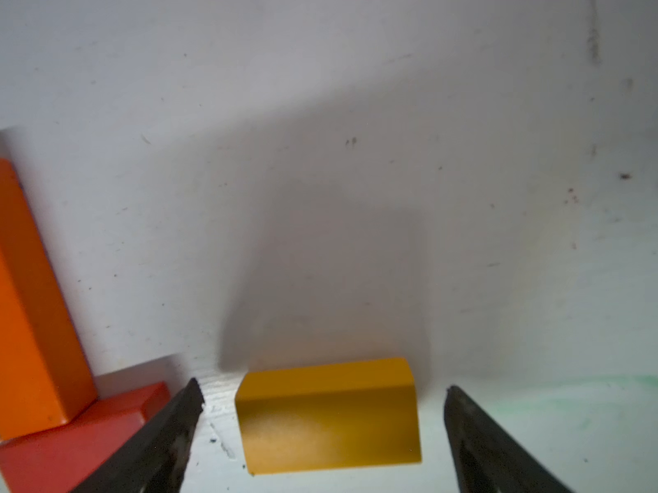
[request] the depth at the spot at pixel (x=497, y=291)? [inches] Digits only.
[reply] 4
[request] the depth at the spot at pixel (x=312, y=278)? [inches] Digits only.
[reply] 4
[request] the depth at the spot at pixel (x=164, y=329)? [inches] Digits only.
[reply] 4
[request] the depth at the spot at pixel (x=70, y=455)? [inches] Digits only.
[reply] 4
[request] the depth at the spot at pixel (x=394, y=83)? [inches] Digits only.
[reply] 4
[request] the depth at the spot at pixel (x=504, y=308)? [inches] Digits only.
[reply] 4
